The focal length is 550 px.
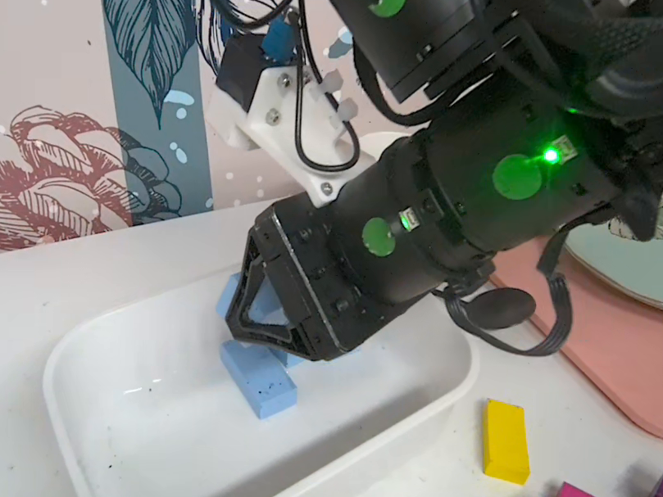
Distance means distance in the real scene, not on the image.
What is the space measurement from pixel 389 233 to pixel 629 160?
85mm

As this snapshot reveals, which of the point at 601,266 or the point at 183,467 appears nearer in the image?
the point at 183,467

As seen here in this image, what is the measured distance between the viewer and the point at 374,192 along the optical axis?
22.7 centimetres

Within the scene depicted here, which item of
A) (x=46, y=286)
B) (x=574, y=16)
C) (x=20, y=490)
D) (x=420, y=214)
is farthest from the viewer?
(x=46, y=286)

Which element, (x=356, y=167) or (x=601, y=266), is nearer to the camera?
(x=356, y=167)

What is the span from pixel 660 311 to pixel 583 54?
1.367 feet

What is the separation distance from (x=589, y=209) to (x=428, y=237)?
0.181 feet

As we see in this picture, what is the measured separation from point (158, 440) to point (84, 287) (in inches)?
6.68

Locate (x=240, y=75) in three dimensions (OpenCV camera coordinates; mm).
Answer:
(-44, -78, 261)

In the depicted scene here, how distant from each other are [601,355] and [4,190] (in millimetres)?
526

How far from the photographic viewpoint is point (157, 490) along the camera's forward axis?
0.321 m

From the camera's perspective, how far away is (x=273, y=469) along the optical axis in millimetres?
341

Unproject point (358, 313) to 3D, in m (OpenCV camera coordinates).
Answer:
(0.011, 0.026, 0.238)

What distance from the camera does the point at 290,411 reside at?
1.238ft

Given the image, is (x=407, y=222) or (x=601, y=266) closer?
(x=407, y=222)

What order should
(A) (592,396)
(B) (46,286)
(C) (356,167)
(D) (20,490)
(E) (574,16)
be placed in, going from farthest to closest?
(B) (46,286), (A) (592,396), (D) (20,490), (C) (356,167), (E) (574,16)

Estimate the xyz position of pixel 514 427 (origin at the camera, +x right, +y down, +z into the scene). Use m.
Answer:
(0.119, 0.111, 0.376)

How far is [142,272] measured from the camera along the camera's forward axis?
0.478 m

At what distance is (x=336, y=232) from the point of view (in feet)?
0.790

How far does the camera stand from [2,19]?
423 millimetres

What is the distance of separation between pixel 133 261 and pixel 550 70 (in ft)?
1.331

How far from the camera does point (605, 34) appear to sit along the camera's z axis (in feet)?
0.504

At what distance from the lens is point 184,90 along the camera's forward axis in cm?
52.9
